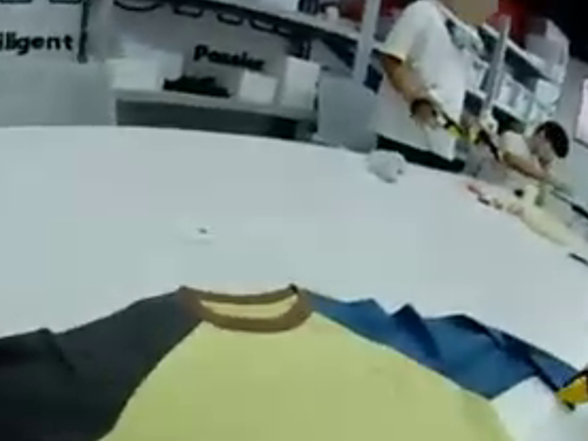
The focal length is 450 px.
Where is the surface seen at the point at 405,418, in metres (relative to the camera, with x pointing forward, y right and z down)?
(0.333, 0.098, 0.149)

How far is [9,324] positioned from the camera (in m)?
0.295

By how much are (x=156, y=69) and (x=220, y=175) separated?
154.6 cm

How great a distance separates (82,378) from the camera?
0.266 m

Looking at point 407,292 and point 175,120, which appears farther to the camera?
point 175,120

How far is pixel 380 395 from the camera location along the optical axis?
0.351 m

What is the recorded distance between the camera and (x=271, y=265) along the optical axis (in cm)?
52.0

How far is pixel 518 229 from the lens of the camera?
127.4 centimetres

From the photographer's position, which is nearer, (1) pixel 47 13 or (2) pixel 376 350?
(2) pixel 376 350

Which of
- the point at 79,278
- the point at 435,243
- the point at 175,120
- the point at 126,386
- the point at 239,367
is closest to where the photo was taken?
the point at 126,386

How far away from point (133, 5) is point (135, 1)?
31 millimetres

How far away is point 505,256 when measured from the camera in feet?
3.007

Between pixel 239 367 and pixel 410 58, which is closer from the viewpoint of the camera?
pixel 239 367

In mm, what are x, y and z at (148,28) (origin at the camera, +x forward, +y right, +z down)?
(2535, -799, -1220)

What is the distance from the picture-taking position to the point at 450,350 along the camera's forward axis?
45.2cm

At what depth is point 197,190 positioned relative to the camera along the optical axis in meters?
0.694

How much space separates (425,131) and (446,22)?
46.5 cm

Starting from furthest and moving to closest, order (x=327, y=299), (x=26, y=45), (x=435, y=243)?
(x=26, y=45) > (x=435, y=243) > (x=327, y=299)

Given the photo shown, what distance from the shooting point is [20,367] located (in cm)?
25.1

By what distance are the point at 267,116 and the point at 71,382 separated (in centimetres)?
292.2

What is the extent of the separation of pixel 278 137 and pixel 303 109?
54.4 cm

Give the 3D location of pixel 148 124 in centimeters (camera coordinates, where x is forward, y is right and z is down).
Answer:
(258.1, -83.4, -59.5)

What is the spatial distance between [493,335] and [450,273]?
18.6 cm
